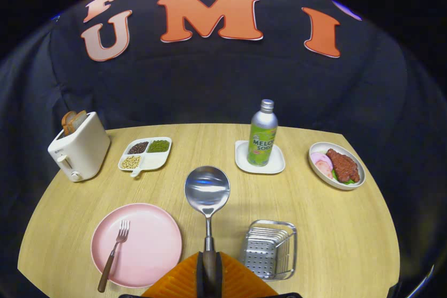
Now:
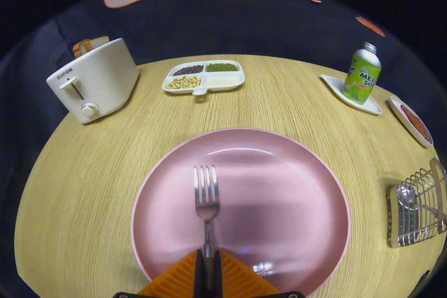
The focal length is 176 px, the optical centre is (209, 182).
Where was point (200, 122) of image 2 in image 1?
[133, 194]
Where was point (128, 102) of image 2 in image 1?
[100, 171]
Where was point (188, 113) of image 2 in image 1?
[128, 187]
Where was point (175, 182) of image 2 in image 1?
[112, 227]
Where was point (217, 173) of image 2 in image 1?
[130, 225]
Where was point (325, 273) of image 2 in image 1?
hidden
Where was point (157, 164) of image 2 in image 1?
[103, 219]
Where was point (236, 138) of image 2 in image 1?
[140, 208]
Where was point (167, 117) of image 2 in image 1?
[117, 188]
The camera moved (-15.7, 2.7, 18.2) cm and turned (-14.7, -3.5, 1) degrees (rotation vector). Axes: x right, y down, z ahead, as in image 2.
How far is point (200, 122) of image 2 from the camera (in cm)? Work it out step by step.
In image 1: (133, 194)
Lens distortion: too large to triangulate
Estimated depth ≈ 23.7 cm
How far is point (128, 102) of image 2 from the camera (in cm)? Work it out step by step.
In image 1: (100, 171)
Lens distortion: too large to triangulate
Estimated depth ≈ 29.6 cm
